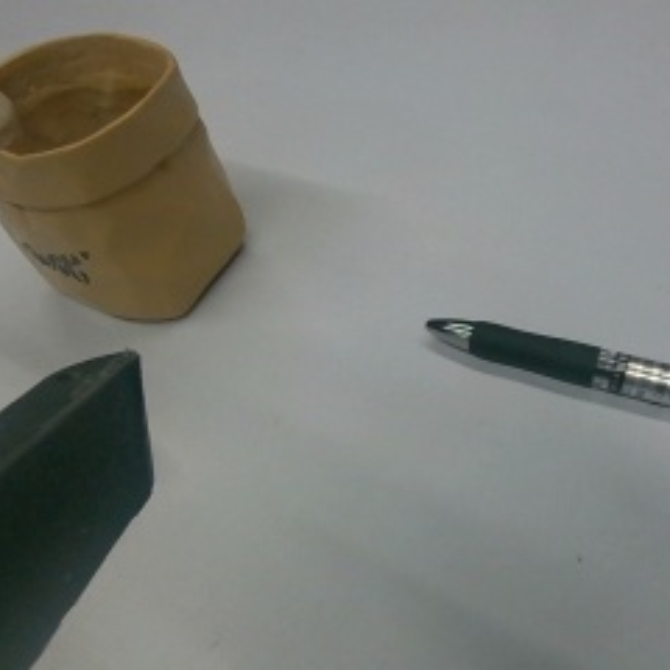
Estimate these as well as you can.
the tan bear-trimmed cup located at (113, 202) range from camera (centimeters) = 18
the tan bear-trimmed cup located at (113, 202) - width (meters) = 0.07
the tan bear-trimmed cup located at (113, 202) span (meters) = 0.10
